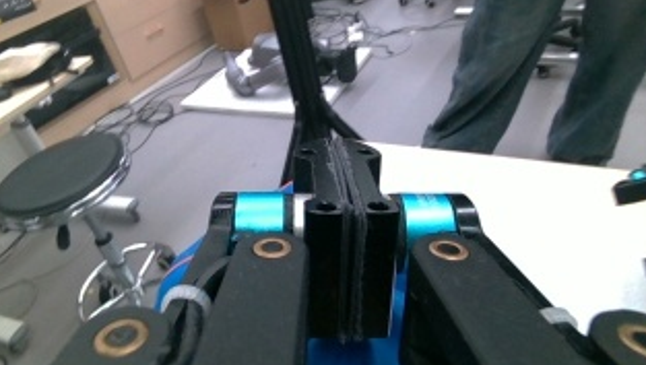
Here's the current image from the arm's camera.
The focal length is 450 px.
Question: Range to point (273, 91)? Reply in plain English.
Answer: 2.29 metres from the camera.

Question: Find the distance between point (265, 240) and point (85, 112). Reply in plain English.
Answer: Somewhere around 2.77 metres.

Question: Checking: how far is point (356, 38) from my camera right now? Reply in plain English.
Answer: It's 2.61 metres away.

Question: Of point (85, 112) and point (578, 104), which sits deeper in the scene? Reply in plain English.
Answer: Looks like point (85, 112).

